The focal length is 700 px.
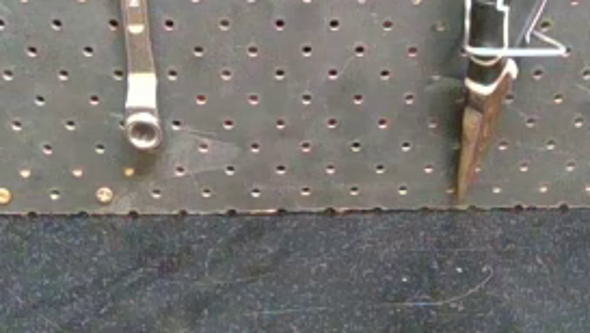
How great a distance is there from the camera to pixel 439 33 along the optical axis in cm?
33.6

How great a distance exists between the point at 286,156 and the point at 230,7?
0.08 meters

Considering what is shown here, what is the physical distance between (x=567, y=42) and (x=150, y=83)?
0.674ft

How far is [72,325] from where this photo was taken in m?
0.32

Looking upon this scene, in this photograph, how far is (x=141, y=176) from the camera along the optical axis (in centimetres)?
37.1

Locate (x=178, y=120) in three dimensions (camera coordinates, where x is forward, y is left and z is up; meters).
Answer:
(0.356, 0.058, 0.024)

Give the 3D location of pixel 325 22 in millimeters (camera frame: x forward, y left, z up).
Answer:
(333, -15, 69)

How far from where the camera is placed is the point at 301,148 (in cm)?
36.5

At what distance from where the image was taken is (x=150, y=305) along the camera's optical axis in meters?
0.33

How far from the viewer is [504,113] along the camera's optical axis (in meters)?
0.36

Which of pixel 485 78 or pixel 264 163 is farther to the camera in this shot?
pixel 264 163

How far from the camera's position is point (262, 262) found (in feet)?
1.15

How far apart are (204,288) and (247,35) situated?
0.398 ft

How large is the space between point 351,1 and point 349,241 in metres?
0.12

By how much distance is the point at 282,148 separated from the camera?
365 mm

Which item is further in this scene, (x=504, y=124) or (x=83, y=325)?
(x=504, y=124)

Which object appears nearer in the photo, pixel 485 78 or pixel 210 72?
pixel 485 78

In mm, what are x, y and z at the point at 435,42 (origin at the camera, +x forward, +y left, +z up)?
(338, -69, 61)

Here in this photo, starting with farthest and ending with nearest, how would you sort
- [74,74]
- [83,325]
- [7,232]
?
1. [7,232]
2. [74,74]
3. [83,325]

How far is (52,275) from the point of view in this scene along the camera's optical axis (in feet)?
1.12

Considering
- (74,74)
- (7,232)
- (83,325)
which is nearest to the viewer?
(83,325)

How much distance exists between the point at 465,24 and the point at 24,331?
9.27 inches

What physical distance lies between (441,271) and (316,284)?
2.43 inches
